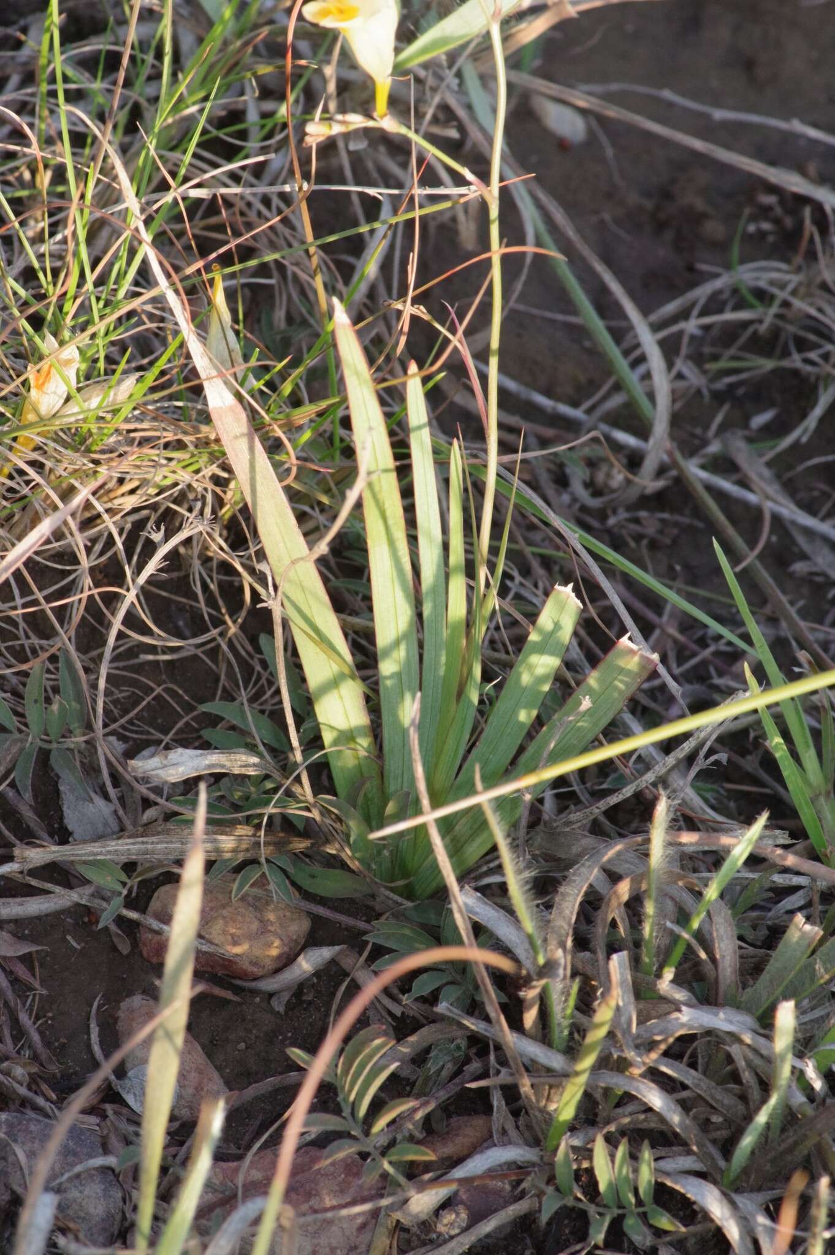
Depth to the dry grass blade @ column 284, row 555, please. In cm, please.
29.1

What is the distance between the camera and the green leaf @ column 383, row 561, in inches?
11.6

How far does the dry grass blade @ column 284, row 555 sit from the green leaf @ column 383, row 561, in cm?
2.1

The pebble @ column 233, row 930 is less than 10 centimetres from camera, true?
no

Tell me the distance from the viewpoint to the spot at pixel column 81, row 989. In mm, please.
300

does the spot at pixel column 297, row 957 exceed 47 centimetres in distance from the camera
no

